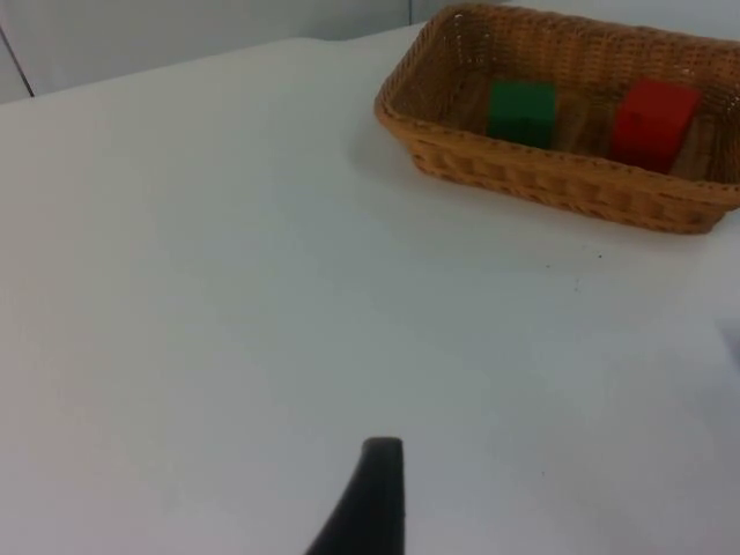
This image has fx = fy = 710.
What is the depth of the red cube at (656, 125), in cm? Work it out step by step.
Physical size ≈ 5.1 cm
Edge pixels: (616, 114), (684, 133)
Size in pixels = √((684 - 616)² + (133 - 114)²) = 71 px
Distance from the camera = focal length × physical size / size in pixels = 710 × 5.1 / 71 = 51.0 cm
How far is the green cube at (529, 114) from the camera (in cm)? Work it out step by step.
Physical size ≈ 5.0 cm
Edge pixels: (488, 111), (555, 117)
Size in pixels = √((555 - 488)² + (117 - 111)²) = 67 px
Distance from the camera = focal length × physical size / size in pixels = 710 × 5.0 / 67 = 53.0 cm
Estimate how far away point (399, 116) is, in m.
0.541
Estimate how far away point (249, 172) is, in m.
0.608
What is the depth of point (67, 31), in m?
0.660
